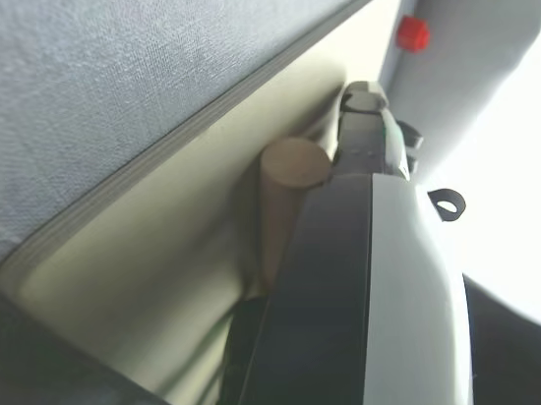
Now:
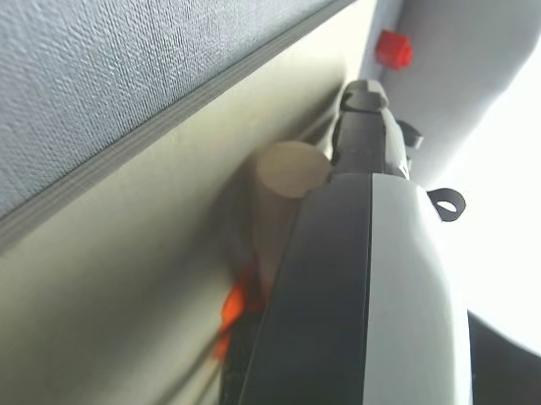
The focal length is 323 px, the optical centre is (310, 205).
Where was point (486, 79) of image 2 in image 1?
[495, 59]
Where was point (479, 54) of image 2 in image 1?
[489, 37]
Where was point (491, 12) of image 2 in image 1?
out of view
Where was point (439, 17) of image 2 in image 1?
[453, 3]
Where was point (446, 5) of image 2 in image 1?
out of view
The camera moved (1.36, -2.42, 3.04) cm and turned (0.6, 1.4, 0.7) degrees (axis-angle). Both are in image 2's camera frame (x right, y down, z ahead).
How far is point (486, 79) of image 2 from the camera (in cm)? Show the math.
In image 1: (495, 59)
Lens distortion: small
Corrected for the turn = (495, 59) rotated by (-0.6, -1.4, -0.7) degrees = (482, 63)
Disparity in y = 63 - 79 = -16 px
Pixels from centre = 63 - 205 = -142 px
Depth = (focal length × move down - pixels from centre × move ahead) / disparity = (323 × (-2.42) - (-142) × 3.04) / (-16) = (-781.66 - (-431.68)) / (-16) = -349.98 / (-16) = 21.9 cm
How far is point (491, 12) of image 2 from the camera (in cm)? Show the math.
In image 1: out of view, so can't triangulate
Estimated depth ≈ 19.0 cm
